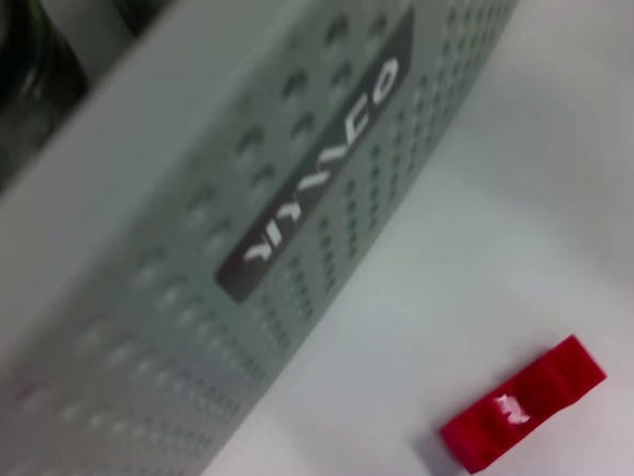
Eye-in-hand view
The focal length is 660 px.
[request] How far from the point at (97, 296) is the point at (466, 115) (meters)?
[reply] It comes to 0.181 m.
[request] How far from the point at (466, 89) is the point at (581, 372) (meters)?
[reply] It comes to 0.094 m.
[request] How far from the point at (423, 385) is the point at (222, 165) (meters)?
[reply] It comes to 0.139 m.
